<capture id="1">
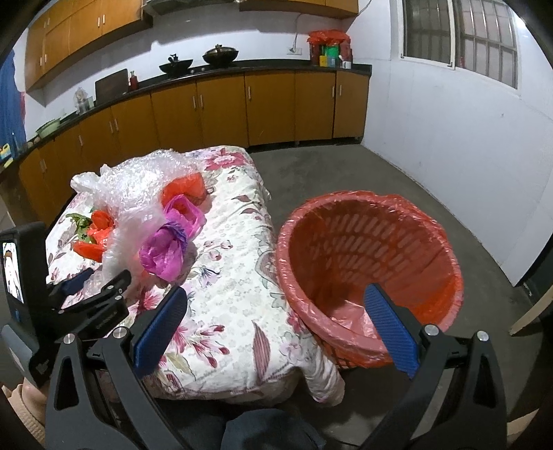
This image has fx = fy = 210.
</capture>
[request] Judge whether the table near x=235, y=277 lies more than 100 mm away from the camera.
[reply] yes
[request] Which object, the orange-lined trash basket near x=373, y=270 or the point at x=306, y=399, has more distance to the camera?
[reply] The orange-lined trash basket near x=373, y=270 lies farther out.
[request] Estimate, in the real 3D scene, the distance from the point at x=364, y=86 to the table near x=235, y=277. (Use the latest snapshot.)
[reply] ~2094 mm
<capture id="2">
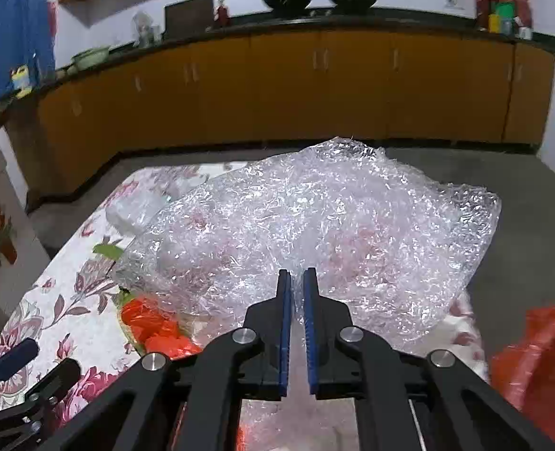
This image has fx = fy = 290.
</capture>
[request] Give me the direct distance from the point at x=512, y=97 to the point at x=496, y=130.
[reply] Around 245 mm, point to point.
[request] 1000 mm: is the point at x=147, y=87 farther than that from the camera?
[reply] yes
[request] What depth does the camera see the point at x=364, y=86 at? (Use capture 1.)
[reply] It's roughly 1566 mm from the lens.
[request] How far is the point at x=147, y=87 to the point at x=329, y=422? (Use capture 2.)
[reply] Around 1943 mm.
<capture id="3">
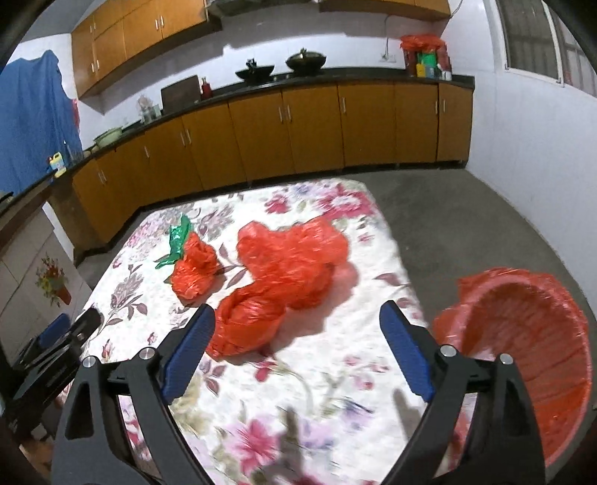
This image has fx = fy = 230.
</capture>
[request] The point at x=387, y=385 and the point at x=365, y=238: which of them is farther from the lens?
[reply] Farther: the point at x=365, y=238
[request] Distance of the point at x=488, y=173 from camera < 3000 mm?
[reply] yes
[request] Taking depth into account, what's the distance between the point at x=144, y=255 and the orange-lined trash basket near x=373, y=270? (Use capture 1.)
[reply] Roughly 421 mm in a straight line.
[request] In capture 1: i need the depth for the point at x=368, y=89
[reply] Looks like 1595 mm.
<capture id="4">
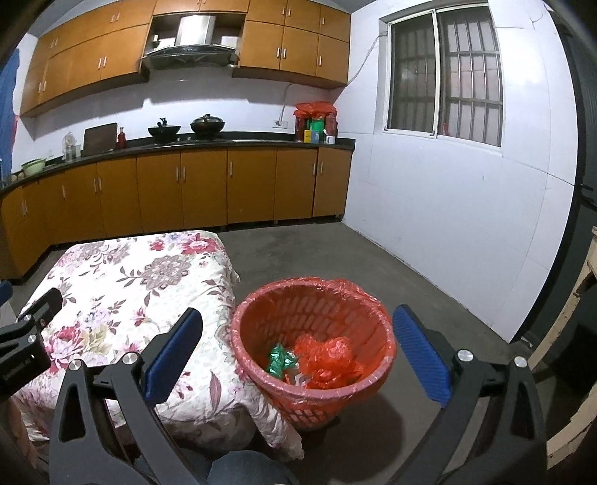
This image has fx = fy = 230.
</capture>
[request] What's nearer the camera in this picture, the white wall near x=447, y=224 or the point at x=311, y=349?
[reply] The point at x=311, y=349, by the look of it.
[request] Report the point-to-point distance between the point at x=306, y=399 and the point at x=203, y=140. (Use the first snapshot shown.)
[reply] roughly 1783 mm
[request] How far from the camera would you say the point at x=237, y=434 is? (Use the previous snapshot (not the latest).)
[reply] That's 145 mm.
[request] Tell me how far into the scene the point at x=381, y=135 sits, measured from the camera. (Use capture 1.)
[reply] It's 1663 mm away.
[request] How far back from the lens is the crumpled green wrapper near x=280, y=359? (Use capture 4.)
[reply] Roughly 428 mm from the viewpoint.
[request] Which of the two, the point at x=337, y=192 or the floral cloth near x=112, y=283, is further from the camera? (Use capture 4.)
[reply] The point at x=337, y=192 lies farther out.
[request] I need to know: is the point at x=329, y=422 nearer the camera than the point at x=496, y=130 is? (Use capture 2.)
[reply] yes
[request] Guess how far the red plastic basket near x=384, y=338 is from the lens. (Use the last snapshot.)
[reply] Depth: 356 mm.
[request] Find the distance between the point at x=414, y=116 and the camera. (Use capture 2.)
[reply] It's 1451 mm away.
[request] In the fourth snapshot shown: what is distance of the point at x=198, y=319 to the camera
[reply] It's 108 mm away.
